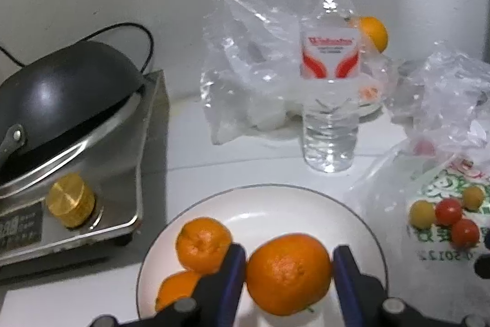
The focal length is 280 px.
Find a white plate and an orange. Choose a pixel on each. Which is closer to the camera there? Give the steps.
White plate: at (257, 212), depth ≈ 24.5 cm
Orange: at (290, 270), depth ≈ 10.9 cm
Comparison: 10.9 < 24.5
Closer to the camera: orange
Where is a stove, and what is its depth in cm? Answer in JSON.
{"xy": [112, 165], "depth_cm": 21.4}
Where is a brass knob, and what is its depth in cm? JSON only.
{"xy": [69, 200], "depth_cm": 15.8}
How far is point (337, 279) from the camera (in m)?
0.107
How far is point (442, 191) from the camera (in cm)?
27.6
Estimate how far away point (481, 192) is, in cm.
23.9
